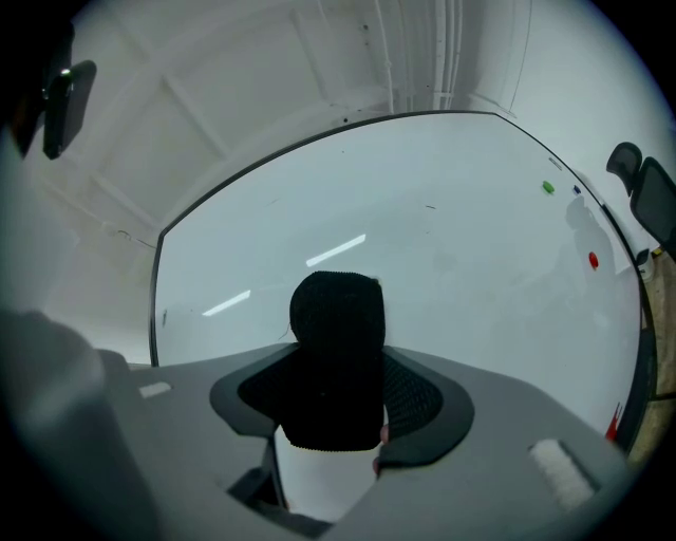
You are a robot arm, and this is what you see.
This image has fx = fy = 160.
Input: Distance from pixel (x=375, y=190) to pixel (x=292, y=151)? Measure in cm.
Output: 20.1 centimetres
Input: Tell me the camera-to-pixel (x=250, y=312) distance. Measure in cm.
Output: 14.0 centimetres
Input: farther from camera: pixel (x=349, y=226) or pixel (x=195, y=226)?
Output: Pixel (x=195, y=226)
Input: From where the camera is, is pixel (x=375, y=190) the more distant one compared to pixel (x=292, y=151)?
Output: No
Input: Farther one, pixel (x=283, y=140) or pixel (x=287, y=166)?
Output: Pixel (x=283, y=140)
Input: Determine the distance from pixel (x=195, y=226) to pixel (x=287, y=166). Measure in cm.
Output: 18.9 centimetres
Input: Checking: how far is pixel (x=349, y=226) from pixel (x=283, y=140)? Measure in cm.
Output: 243.9 centimetres
